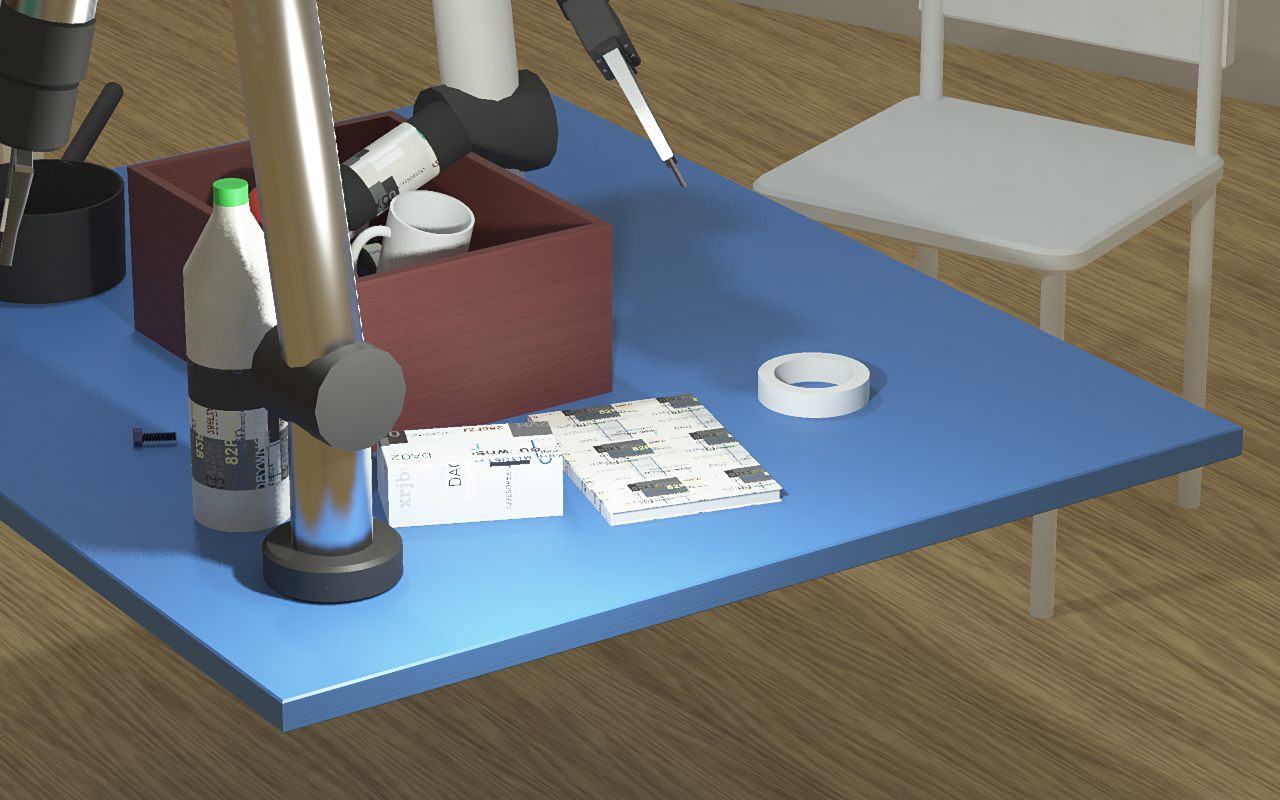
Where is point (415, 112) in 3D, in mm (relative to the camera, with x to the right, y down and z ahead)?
(-228, -292, 4522)

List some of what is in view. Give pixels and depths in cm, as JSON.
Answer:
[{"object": "pot", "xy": [69, 222], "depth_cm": 442.7}, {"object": "book", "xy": [656, 460], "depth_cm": 405.1}]

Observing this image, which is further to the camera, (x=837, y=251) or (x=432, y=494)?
(x=837, y=251)

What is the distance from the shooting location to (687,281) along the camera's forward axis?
14.795 ft

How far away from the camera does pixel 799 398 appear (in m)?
4.17

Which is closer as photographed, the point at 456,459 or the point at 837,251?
the point at 456,459

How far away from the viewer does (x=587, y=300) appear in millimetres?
4185

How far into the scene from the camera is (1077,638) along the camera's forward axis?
5.15 metres

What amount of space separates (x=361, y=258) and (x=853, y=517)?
67.4 cm

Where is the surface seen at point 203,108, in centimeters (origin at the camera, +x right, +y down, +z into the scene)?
(-68.0, -45.4, 692.7)

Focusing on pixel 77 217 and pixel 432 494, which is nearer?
pixel 432 494

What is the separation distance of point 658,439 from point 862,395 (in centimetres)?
22.1

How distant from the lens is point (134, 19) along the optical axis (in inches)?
289.42

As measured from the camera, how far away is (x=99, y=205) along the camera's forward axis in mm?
4444

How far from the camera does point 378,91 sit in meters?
7.00

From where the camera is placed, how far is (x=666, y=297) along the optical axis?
446.8 cm

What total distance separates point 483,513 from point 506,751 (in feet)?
3.21

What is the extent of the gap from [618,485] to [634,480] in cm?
1.8
